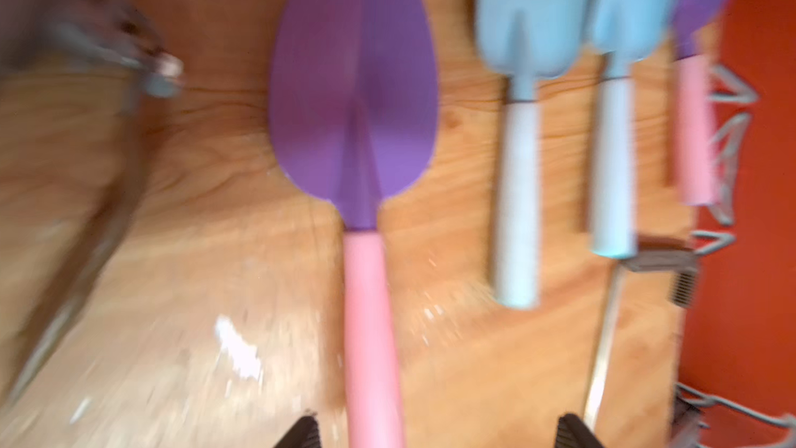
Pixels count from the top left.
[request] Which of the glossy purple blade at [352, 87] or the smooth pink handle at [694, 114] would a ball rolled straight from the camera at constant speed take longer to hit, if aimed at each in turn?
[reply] the smooth pink handle
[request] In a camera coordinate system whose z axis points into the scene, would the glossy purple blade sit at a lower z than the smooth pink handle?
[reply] yes
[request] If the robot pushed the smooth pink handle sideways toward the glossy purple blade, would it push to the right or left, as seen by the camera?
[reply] left
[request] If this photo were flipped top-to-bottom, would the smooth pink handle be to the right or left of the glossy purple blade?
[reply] right
